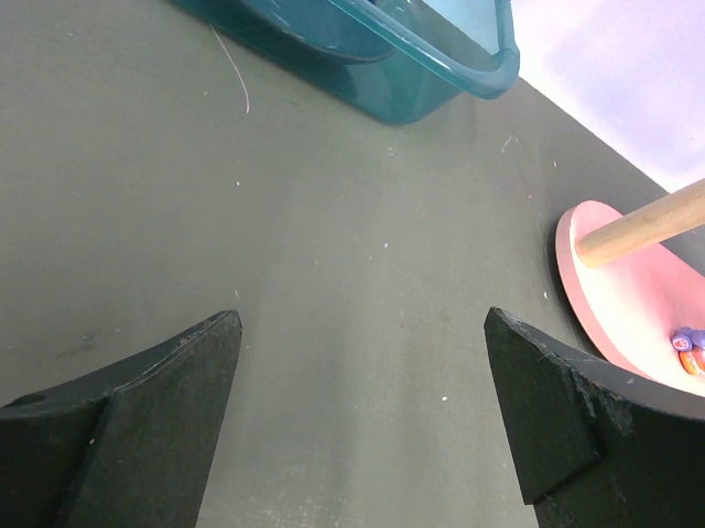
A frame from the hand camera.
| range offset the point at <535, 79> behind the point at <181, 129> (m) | 0.30 |
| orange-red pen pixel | can't see any orange-red pen |
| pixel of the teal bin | <441, 66> |
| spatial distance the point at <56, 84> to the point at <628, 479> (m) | 0.28 |
